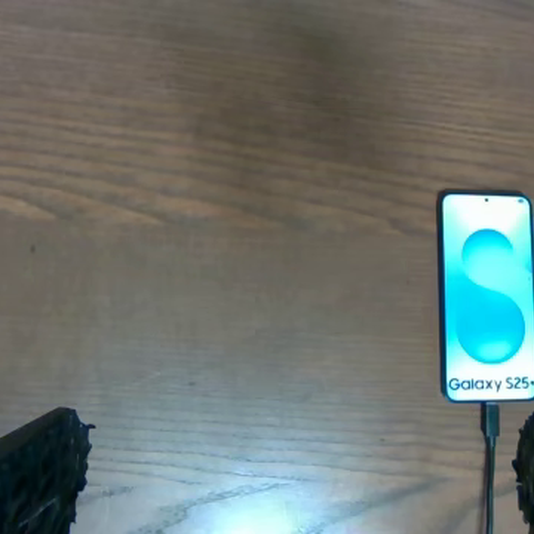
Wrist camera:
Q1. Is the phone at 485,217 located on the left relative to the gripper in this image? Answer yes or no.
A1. no

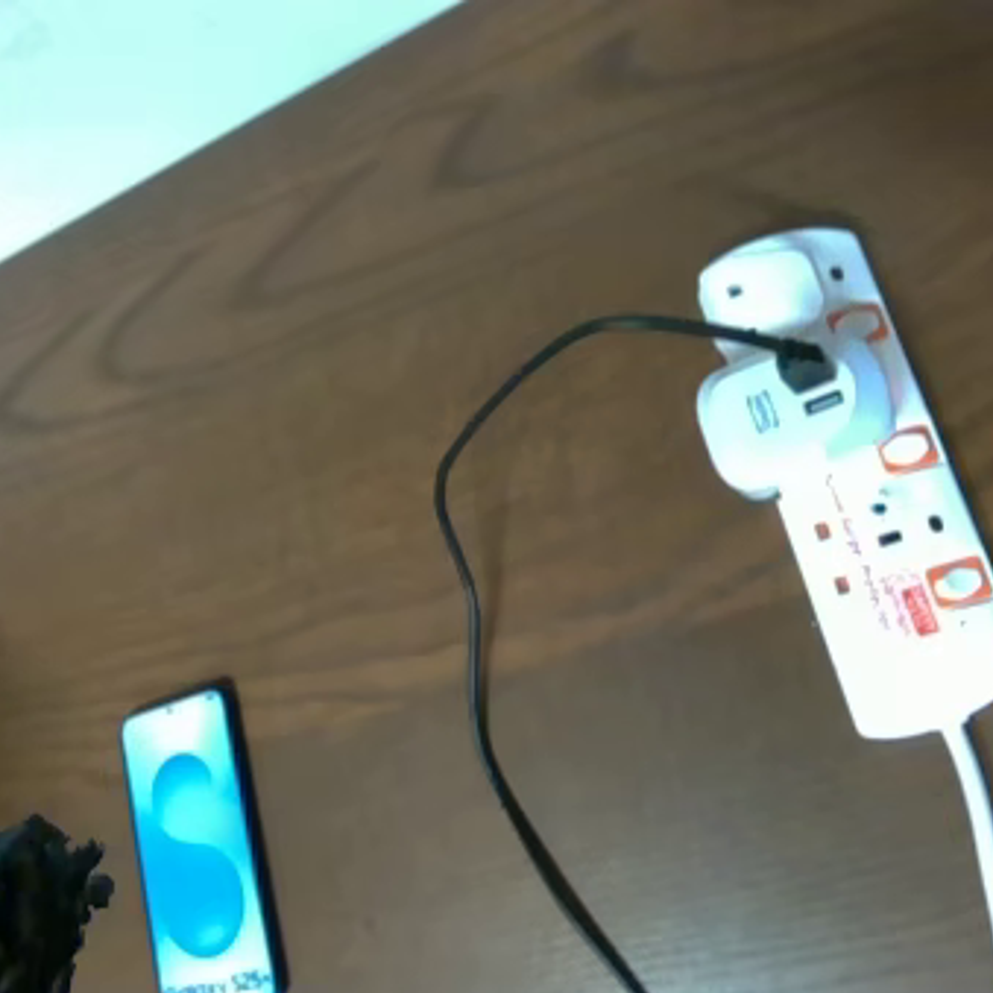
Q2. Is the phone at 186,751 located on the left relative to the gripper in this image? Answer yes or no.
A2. yes

